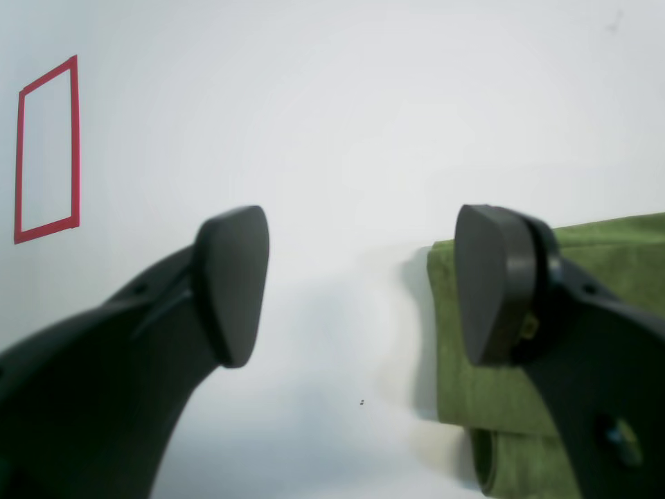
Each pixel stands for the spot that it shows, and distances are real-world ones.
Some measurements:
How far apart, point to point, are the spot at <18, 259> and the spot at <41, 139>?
roughly 0.110 metres

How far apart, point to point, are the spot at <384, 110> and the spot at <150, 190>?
roughly 0.188 metres

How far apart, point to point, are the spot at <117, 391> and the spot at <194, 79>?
roughly 0.286 metres

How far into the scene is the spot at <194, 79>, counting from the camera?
roughly 0.300 metres

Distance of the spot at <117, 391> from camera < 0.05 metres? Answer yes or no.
no

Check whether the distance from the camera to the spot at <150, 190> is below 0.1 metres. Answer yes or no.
no

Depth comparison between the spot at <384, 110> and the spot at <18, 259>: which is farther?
the spot at <18, 259>

